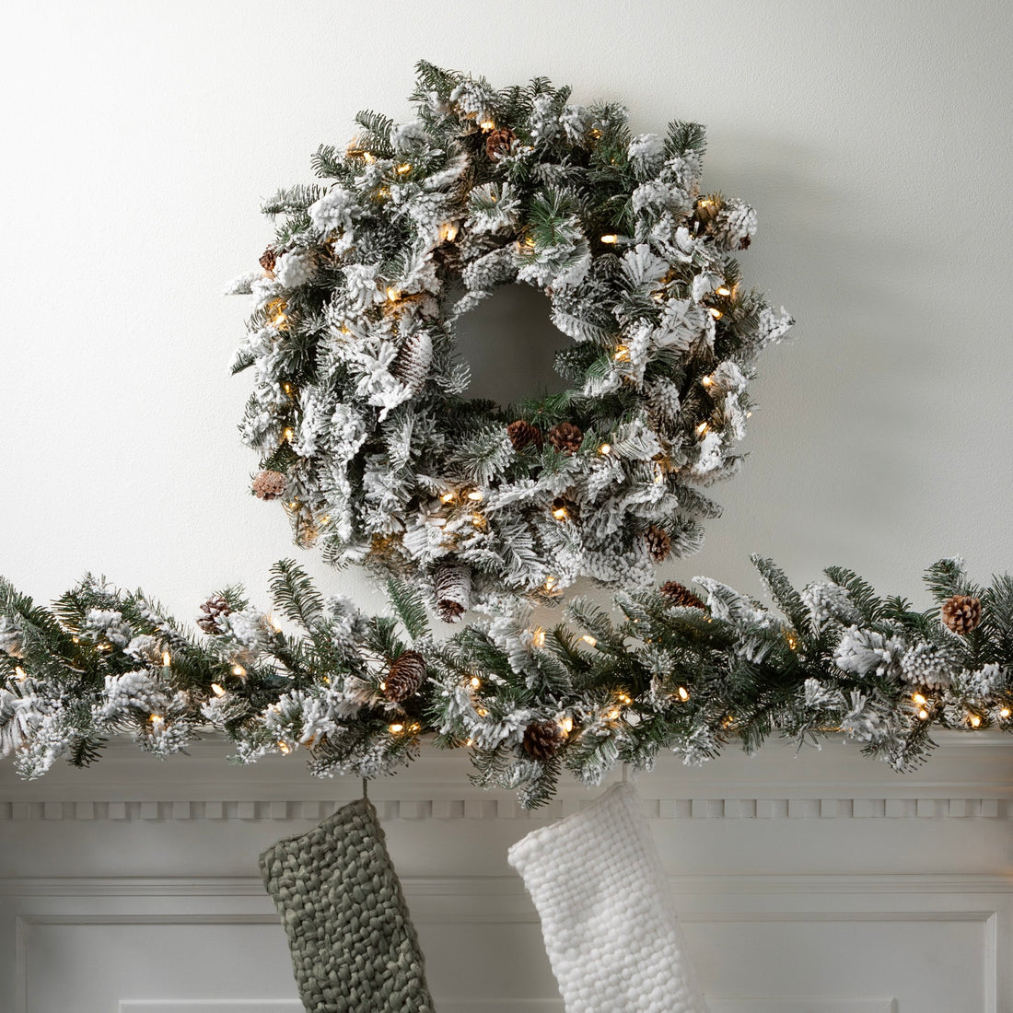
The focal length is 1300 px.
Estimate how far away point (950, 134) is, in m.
1.74
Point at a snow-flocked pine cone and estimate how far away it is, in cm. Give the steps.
Pixel: (414, 361)
Edges: (407, 386), (423, 331)
Apparent size = √((423 - 407)² + (386 - 331)²) = 57 px
Actual size ≈ 7.2 cm
Depth = focal length × actual size / apparent size = 1300 × 7.2 / 57 = 164.2 cm
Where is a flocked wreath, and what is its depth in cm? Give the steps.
Pixel: (407, 371)
Edges: (294, 520), (703, 148)
Apparent size = √((703 - 294)² + (520 - 148)²) = 553 px
Actual size ≈ 69.5 cm
Depth = focal length × actual size / apparent size = 1300 × 69.5 / 553 = 163.4 cm
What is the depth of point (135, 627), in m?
1.50
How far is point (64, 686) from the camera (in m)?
1.48
